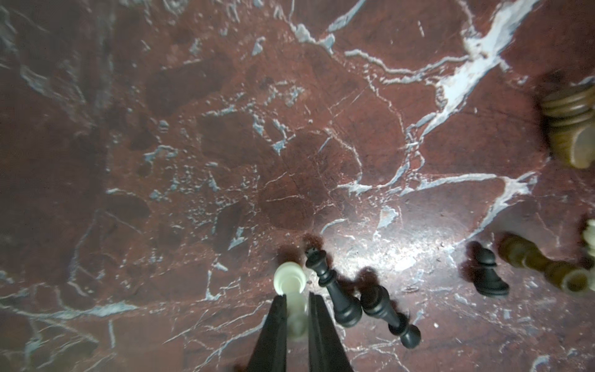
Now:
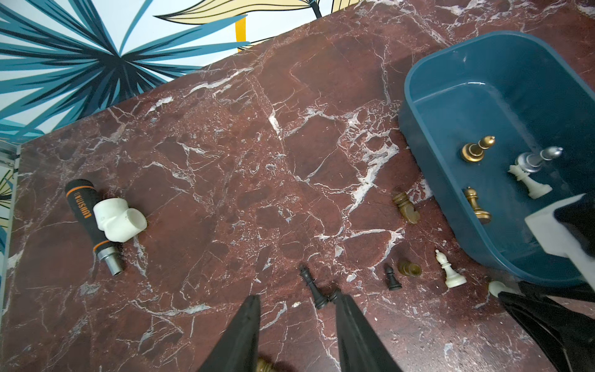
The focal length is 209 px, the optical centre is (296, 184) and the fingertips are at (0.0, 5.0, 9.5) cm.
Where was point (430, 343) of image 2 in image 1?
[515, 355]
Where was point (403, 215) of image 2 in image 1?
[559, 146]
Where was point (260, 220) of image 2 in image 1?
[212, 145]
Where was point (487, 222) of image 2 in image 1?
out of view
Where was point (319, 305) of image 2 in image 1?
[342, 315]
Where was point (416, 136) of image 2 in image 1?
out of view
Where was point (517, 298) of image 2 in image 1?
out of view
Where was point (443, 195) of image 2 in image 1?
out of view
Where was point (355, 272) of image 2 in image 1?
[415, 256]
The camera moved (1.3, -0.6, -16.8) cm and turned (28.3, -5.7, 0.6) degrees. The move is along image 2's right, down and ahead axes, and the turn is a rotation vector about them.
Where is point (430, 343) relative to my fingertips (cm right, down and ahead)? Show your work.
In image 1: (515, 355)
Lens distortion: small
Without the rotation = (515, 355) rotated by (-28.3, 5.7, -0.6) degrees = (900, 803)
Shift in x = 900 - 430 = 470 px
Pixels from centre = 900 - 296 = 604 px
Depth = (focal length × move right - pixels from centre × move ahead) / shift = (209 × 1.3 - 604 × (-16.8)) / 470 = (271.7 - (-10147.2)) / 470 = 10418.9 / 470 = 22.2 cm
Right of the camera ≈ 14.3 cm
Down from the camera ≈ 15.9 cm
From the fingertips = (right, down, depth) - fingertips = (14.3, 15.9, 22.2) - (0.0, 5.0, 9.5) = (14.3, 10.9, 12.7) cm
Is that point where the fingertips would close? no
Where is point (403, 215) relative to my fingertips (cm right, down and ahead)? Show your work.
In image 1: (559, 146)
Lens distortion: small
Without the rotation = (559, 146) rotated by (-28.3, 5.7, -0.6) degrees = (631, 251)
Shift in x = 631 - 403 = 228 px
Pixels from centre = 631 - 296 = 335 px
Depth = (focal length × move right - pixels from centre × move ahead) / shift = (209 × 1.3 - 335 × (-16.8)) / 228 = (271.7 - (-5628)) / 228 = 5899.7 / 228 = 25.9 cm
Right of the camera ≈ 13.3 cm
Down from the camera ≈ 3.6 cm
From the fingertips = (right, down, depth) - fingertips = (13.3, 3.6, 25.9) - (0.0, 5.0, 9.5) = (13.3, -1.4, 16.4) cm
Is that point where the fingertips would close? no
